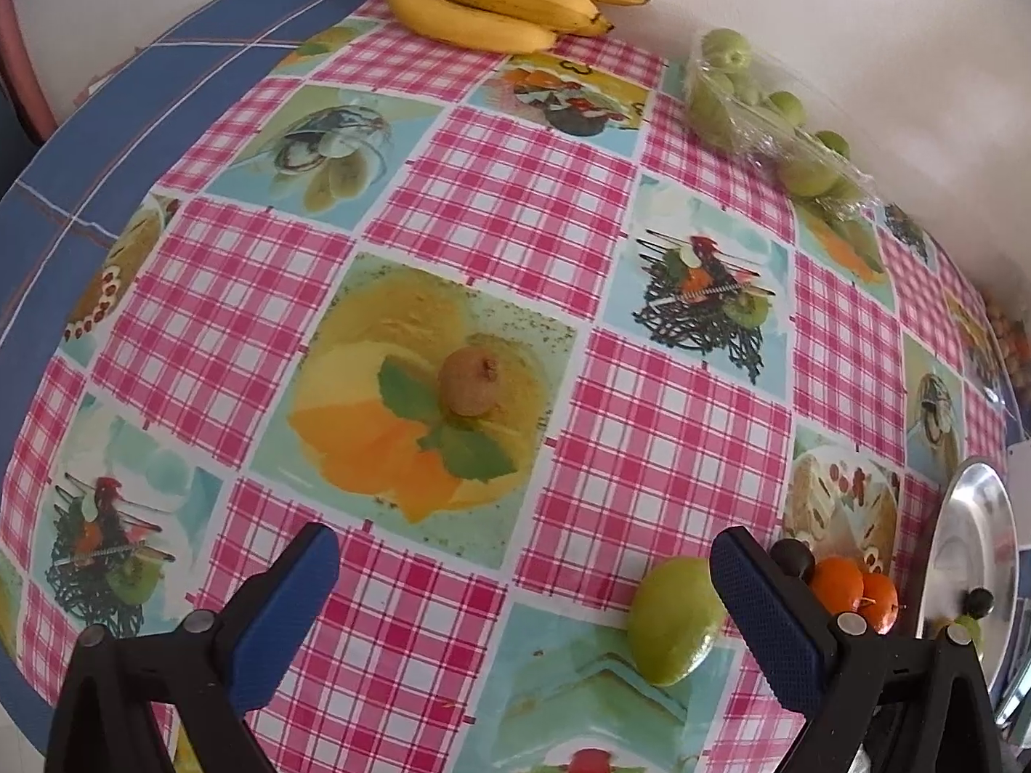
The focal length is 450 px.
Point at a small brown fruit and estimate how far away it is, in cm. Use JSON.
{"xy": [468, 383], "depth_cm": 16.6}
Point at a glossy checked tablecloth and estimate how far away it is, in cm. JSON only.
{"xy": [660, 436], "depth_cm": 19.4}
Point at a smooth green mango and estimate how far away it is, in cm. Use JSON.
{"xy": [674, 620], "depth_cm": 13.9}
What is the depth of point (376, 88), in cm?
23.7
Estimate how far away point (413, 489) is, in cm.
17.0
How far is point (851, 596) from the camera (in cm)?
15.1
